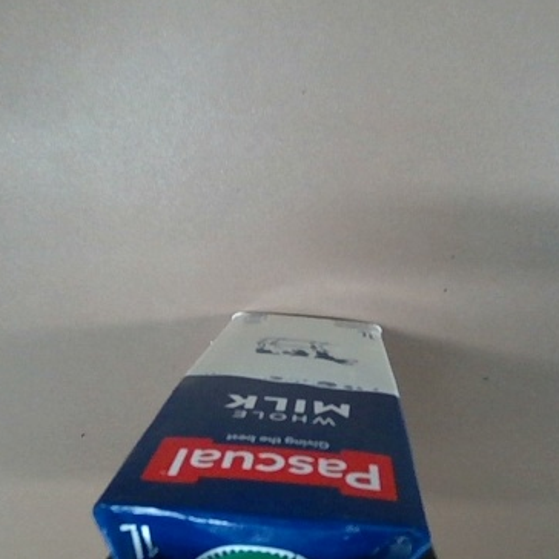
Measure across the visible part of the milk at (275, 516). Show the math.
Real size ~ 6.6 cm
Endpoints: (94, 516), (424, 516)
Apparent size = 424 - 94 = 330 px
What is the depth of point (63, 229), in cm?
29.1
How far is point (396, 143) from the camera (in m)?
0.276
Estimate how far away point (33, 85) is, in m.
0.273
